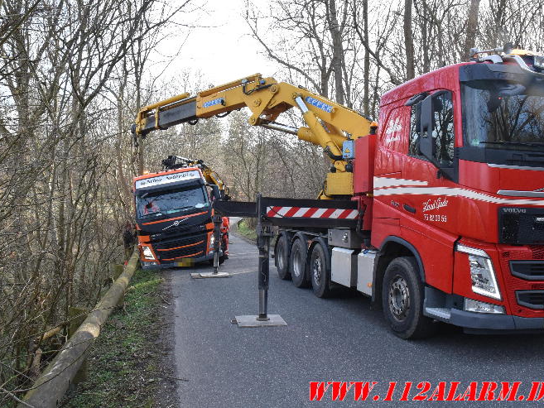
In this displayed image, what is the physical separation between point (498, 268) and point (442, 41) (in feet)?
38.0

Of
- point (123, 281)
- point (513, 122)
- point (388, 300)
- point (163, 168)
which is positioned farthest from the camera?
point (163, 168)

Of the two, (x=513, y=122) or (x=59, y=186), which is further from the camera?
(x=59, y=186)

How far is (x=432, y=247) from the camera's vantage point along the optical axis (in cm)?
558

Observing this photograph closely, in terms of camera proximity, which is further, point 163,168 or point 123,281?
point 163,168

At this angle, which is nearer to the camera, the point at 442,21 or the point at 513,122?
the point at 513,122

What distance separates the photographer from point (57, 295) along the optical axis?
543 cm

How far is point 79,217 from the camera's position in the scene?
6.04m

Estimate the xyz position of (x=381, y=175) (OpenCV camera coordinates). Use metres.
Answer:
(1.50, -0.39, 6.99)

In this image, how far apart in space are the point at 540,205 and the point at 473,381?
181cm

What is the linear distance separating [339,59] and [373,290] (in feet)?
42.8

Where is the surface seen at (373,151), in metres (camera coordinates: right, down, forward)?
(1.47, -0.76, 7.42)

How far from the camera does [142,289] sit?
34.3 ft

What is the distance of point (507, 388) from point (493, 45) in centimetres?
1006

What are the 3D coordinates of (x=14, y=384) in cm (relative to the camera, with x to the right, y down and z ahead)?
(-246, 173, 485)

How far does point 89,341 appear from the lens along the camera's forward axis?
4.77 meters

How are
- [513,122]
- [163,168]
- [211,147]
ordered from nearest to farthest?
[513,122] < [163,168] < [211,147]

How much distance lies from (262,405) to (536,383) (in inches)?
97.7

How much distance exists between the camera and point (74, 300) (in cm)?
795

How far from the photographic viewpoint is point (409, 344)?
19.5 ft

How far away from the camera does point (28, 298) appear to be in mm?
4532

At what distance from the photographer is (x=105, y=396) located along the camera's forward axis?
176 inches

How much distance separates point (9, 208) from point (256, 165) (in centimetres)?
2981
